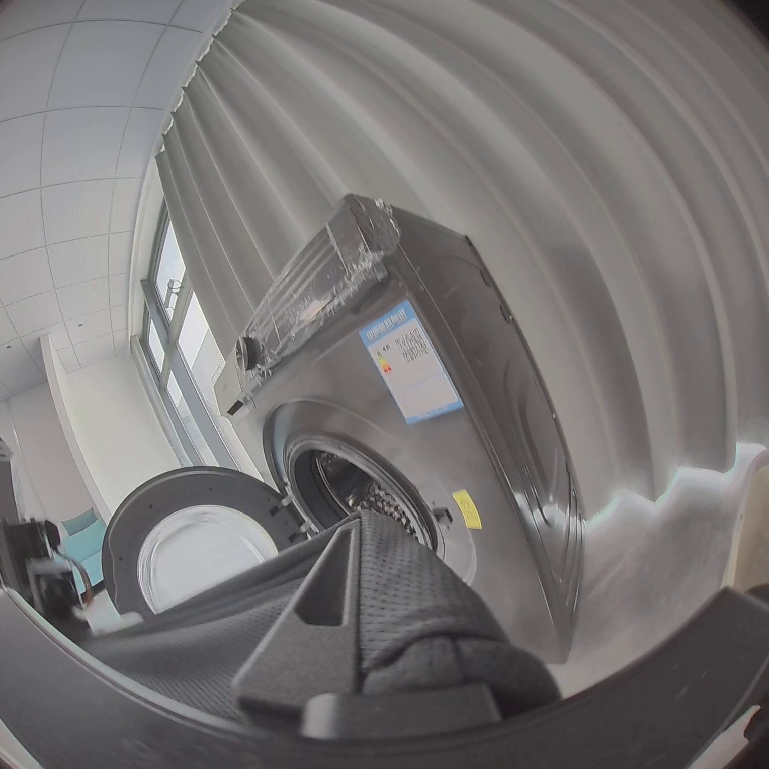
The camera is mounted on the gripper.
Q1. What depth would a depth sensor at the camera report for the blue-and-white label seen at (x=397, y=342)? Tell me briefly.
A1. Looks like 246 mm.

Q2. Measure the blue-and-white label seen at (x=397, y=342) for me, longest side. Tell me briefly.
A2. Looks like 109 mm.

